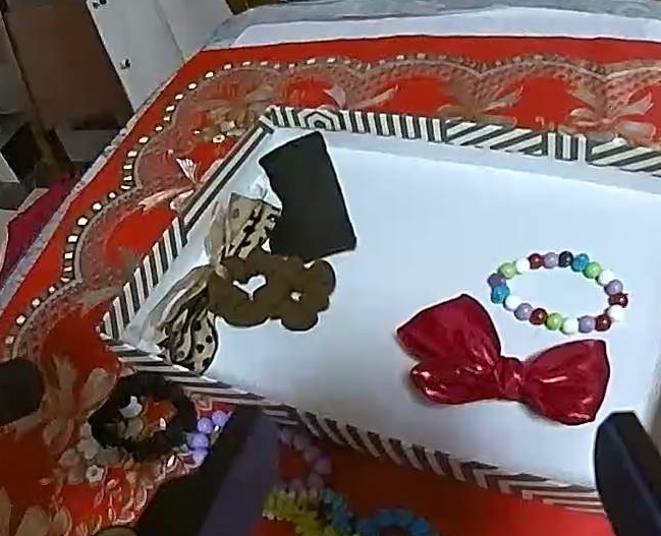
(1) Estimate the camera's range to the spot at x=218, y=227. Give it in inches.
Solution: Approximately 16.2 inches.
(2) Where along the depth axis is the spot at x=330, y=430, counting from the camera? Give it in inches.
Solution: Approximately 11.7 inches.
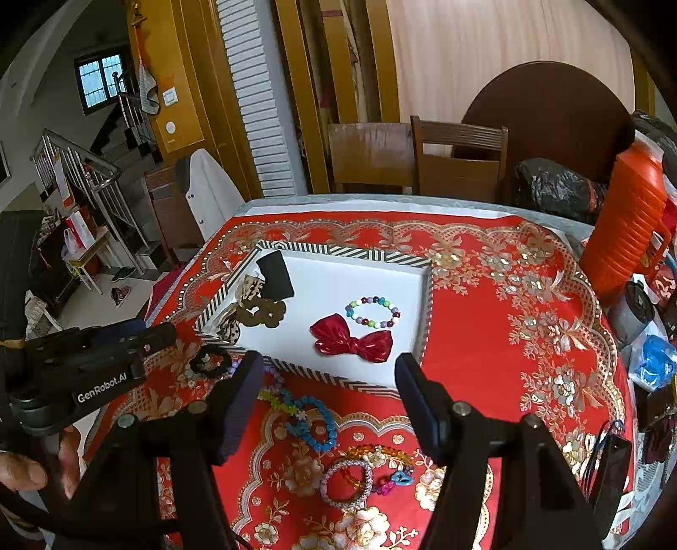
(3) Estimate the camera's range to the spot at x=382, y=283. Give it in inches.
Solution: Approximately 16.6 inches.
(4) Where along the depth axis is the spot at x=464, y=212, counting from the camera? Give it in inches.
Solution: Approximately 21.7 inches.
